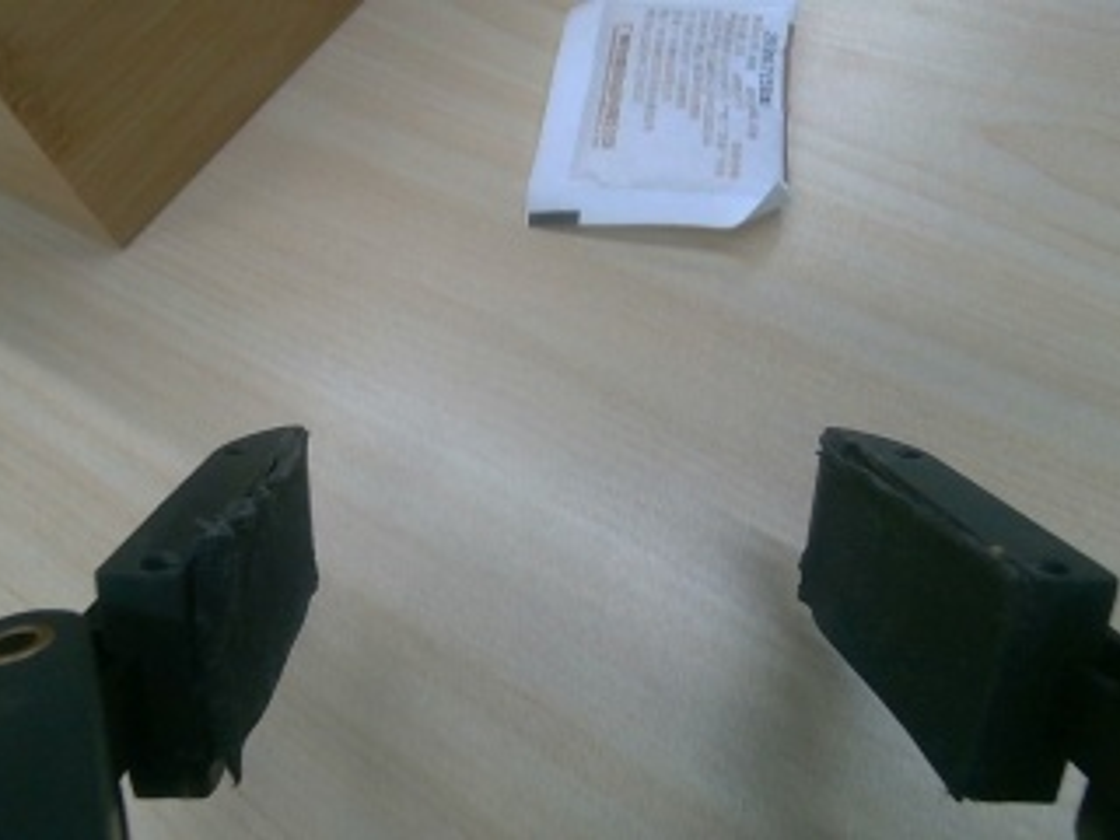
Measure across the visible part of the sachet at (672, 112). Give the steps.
Actual size ≈ 4.8 cm
Edge pixels: (546, 109), (784, 116)
Size in the image = √((784 − 546)² + (116 − 109)²) = 238 px
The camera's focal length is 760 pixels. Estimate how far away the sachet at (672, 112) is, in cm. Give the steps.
Distance from the camera = focal length × actual size / size in the image = 760 × 4.8 / 238 = 15.3 cm
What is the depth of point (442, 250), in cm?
14.9
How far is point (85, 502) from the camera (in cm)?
13.2
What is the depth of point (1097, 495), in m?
0.117
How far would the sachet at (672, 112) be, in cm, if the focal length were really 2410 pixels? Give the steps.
Distance from the camera = focal length × actual size / size in the image = 2410 × 4.8 / 238 = 48.6 cm
